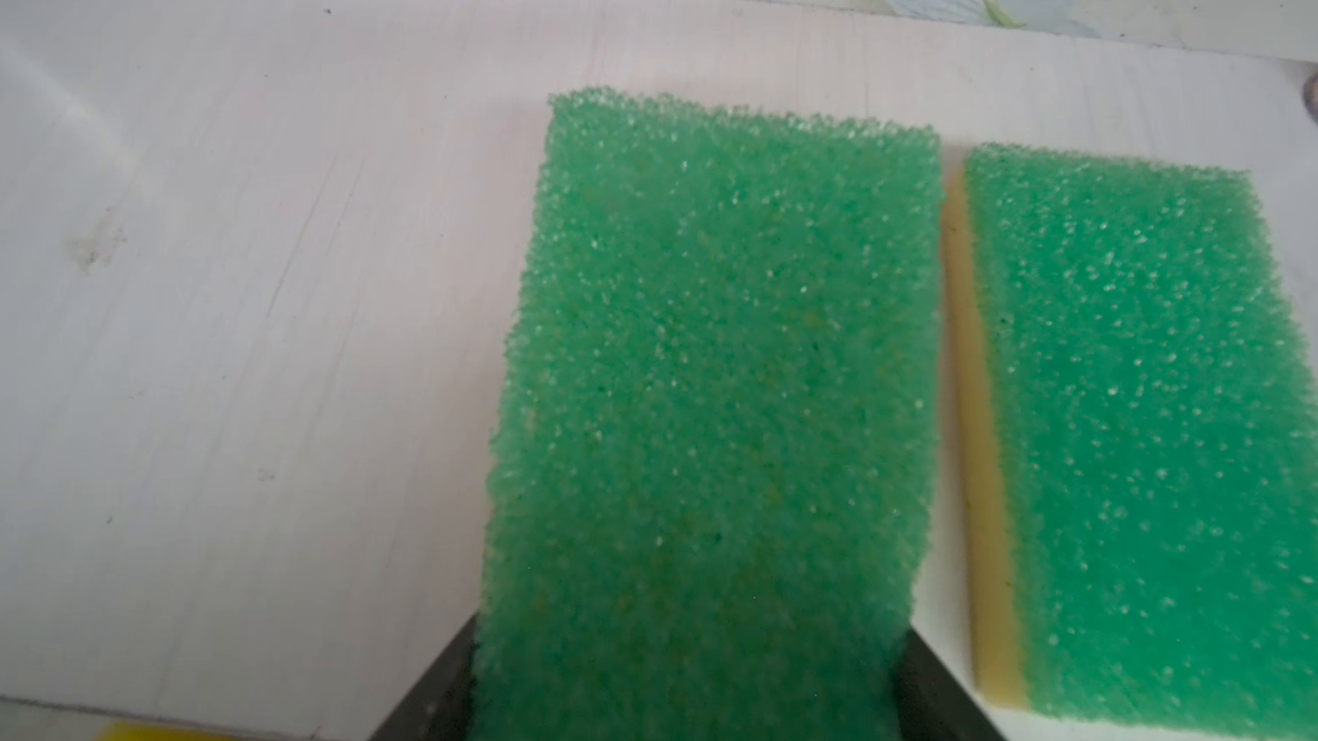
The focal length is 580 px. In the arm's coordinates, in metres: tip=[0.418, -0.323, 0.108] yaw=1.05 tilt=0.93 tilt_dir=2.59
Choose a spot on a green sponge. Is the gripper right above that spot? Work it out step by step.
Green sponge: pixel (713, 353)
Going straight down, the gripper lands at: (683, 650)
Error right in the image ≈ 0.004 m
Error up in the image ≈ 0.038 m
Image right, in the arm's axes = (cos(yaw), sin(yaw)) = (cos(1.05), sin(1.05)) = (0.498, 0.867)
Image up, in the arm's axes = (-sin(yaw), cos(yaw)) = (-0.867, 0.498)
Move = error right × image right + error up × image up = 0.004 × (0.498, 0.867) + 0.038 × (-0.867, 0.498) = (-0.031, 0.022) m
Target = tip + move = (0.418, -0.323) + (-0.031, 0.022) = (0.387, -0.301) m
Distance to move = √((-0.031)² + 0.022²) = 0.038 m
Lined up (within 0.02 m)? 0.038 ≥ 0.02, so no
